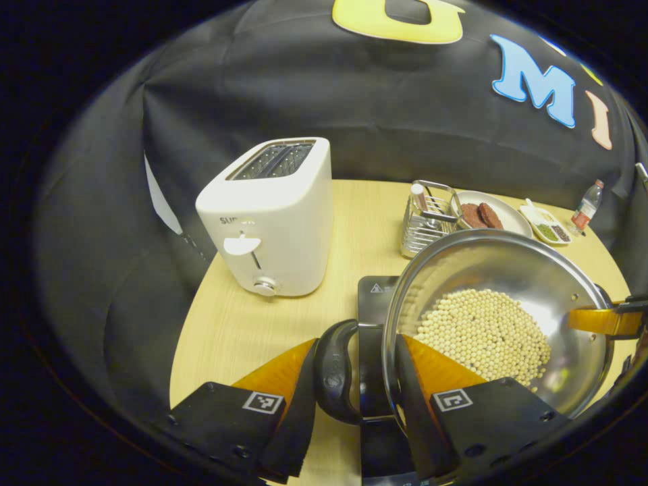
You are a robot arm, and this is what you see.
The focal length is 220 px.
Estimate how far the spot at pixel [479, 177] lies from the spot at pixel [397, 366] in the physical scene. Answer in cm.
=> I'd say 59.9 centimetres.
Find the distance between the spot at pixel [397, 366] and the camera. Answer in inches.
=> Looks like 3.9 inches.
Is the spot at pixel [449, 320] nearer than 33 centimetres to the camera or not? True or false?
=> true
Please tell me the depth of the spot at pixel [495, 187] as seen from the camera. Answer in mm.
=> It's 465 millimetres away.
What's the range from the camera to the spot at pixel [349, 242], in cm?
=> It's 37.4 centimetres away.
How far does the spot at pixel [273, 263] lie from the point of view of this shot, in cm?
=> I'd estimate 23.1 centimetres.
